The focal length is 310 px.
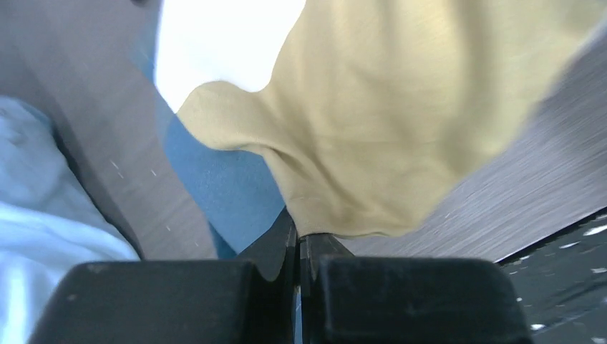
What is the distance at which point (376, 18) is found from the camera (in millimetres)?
214

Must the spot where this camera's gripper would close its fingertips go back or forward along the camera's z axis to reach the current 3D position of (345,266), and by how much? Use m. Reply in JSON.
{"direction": "back", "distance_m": 0.116}

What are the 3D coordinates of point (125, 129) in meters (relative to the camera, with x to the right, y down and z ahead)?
(-0.231, -0.058, 0.399)

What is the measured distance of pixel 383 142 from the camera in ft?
0.765

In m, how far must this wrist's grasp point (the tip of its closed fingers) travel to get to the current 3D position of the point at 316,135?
0.100

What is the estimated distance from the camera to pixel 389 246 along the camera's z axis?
0.999ft

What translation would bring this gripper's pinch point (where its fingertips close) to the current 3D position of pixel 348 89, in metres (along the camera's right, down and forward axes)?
(0.036, -0.081, 0.080)

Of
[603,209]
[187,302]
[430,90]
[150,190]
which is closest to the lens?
[187,302]

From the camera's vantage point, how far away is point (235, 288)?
0.106 ft

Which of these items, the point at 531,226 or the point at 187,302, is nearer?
the point at 187,302

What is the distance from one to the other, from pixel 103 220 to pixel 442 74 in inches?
16.41

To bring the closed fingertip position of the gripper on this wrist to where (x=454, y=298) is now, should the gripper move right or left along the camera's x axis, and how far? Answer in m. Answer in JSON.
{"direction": "right", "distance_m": 0.018}

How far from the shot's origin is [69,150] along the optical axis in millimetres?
432

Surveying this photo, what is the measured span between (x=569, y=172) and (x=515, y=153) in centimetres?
4.3

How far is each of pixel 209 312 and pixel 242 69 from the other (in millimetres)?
249

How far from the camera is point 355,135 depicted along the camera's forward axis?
23.5cm

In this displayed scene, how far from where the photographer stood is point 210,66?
26.2 centimetres

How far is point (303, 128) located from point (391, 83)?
0.071 metres

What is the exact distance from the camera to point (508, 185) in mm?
271

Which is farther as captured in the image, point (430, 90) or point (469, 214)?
point (469, 214)

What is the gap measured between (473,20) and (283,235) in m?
0.197

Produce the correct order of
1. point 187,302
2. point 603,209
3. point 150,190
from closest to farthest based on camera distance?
point 187,302, point 603,209, point 150,190

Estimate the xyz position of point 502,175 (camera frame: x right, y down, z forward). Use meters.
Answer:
(0.177, 0.001, 0.273)

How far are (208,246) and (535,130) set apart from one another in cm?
35.2

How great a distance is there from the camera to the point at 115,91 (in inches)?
15.83

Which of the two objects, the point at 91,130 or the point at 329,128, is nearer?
the point at 329,128

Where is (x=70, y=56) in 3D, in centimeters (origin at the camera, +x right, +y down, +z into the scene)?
(-32.4, -16.4, 42.5)
